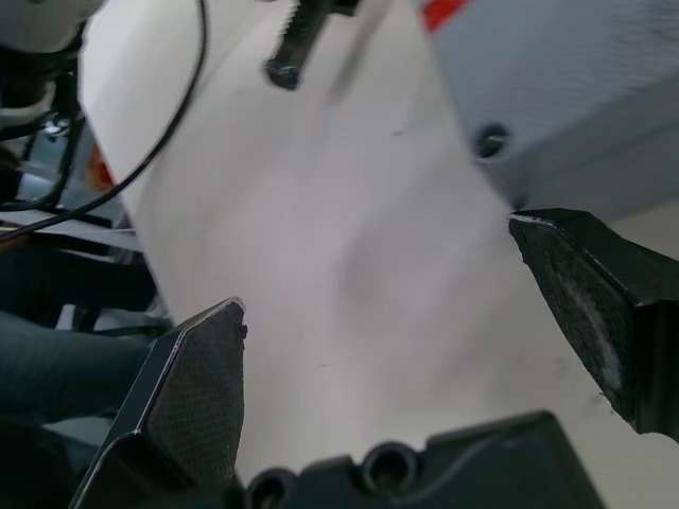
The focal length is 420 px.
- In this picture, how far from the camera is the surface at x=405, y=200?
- Around 15.1cm.
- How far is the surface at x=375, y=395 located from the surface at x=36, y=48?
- Around 24.4cm.
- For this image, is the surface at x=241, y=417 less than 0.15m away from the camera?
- Yes.
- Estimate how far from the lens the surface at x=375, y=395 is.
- Around 13.0cm.
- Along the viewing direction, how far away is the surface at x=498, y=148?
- Around 8.0cm.
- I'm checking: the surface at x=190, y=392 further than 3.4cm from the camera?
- Yes.
